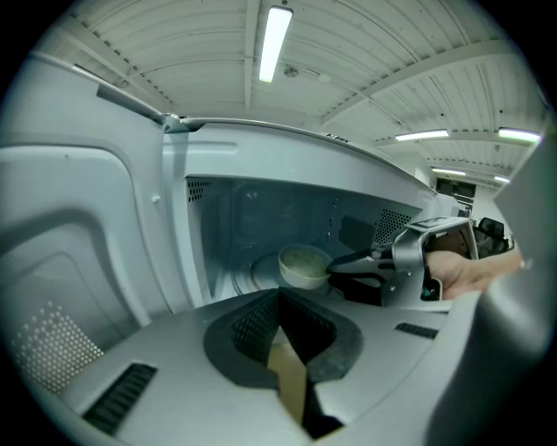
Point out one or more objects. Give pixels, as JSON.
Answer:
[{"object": "small pale round bowl", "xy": [303, 263]}, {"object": "round glass turntable", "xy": [248, 278]}]

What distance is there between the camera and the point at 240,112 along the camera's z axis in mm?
2498

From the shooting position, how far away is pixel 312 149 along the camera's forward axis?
8.0cm

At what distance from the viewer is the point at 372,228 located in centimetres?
23.0

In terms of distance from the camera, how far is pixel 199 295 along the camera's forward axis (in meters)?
0.103

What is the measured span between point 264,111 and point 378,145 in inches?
136.90

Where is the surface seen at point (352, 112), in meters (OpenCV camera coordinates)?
(1.642, -2.453, 2.145)

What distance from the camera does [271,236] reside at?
1.248ft

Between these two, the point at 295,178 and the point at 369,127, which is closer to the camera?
the point at 295,178

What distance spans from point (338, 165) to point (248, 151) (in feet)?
0.212

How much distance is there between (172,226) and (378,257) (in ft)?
0.639

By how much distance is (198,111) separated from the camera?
2.172m

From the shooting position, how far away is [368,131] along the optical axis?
2.704 metres

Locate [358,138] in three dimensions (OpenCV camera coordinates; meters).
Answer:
(2.346, -2.508, 3.119)

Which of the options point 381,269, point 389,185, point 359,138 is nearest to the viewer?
point 389,185

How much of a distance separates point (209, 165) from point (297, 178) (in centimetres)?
5.7

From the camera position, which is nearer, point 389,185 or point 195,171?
point 195,171

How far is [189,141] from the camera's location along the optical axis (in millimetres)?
64
